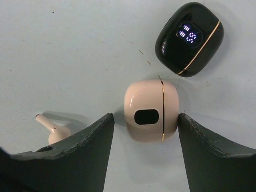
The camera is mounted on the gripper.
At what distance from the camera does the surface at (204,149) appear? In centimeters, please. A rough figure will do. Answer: 8cm
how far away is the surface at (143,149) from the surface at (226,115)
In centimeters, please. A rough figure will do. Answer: 9cm
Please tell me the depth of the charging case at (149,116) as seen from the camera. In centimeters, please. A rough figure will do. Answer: 13cm
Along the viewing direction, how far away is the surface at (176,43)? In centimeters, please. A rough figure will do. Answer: 12cm
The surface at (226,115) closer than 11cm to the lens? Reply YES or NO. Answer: NO
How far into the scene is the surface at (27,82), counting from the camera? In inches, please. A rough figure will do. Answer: 6in
